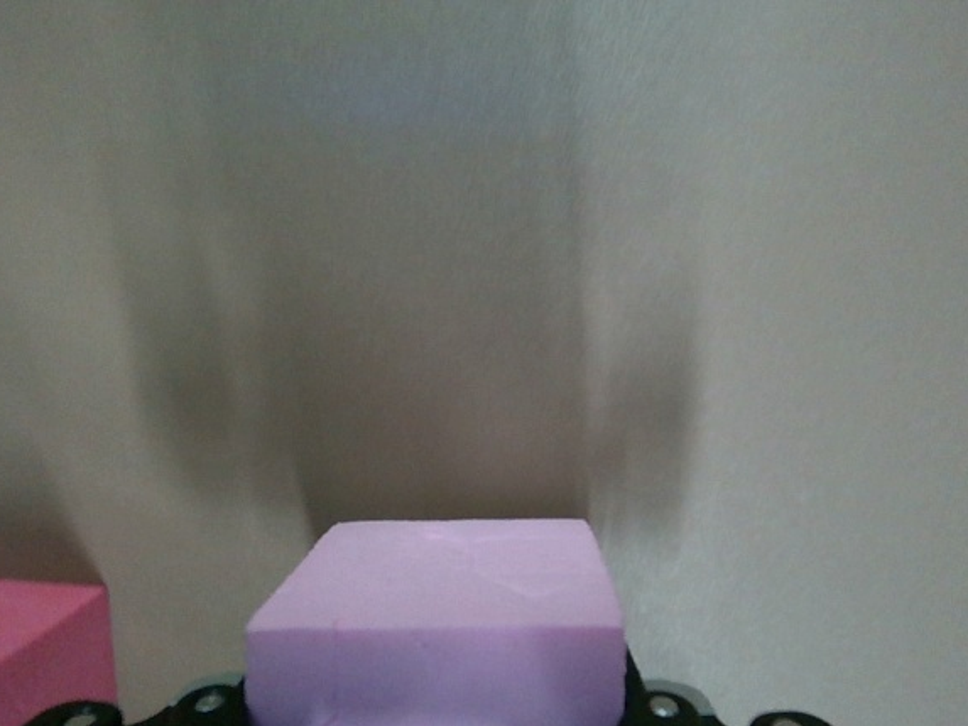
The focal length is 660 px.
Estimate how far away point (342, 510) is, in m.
0.179
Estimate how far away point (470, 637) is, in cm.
10.4
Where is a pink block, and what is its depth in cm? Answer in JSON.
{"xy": [436, 662], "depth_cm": 10.4}
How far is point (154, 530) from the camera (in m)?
0.184
